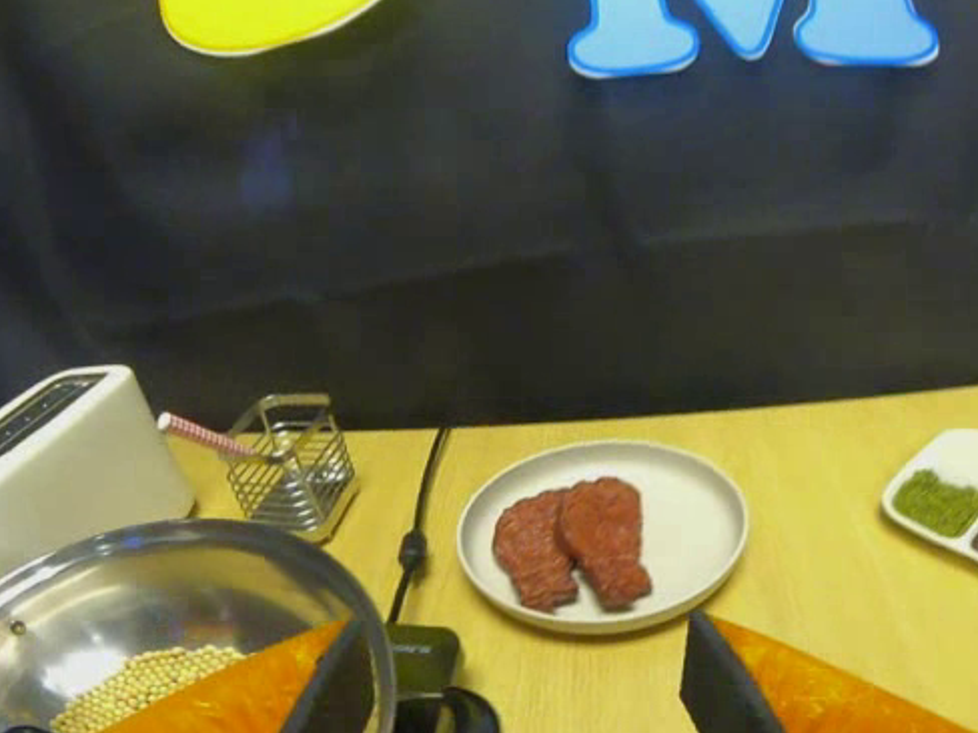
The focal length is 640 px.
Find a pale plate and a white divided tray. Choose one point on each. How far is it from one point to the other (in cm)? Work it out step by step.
Pale plate: at (686, 491), depth ≈ 48.2 cm
White divided tray: at (970, 455), depth ≈ 43.9 cm
Gap in the image plane ≈ 24.6 cm
Depth gap = 48.2 − 43.9 = 4.3 cm
Distance = √(gap in the image plane² + depth gap²) = √(24.6² + 4.3²) = 25.0 cm
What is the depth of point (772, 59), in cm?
48.9
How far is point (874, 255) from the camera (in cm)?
55.6
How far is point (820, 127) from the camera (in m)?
0.512
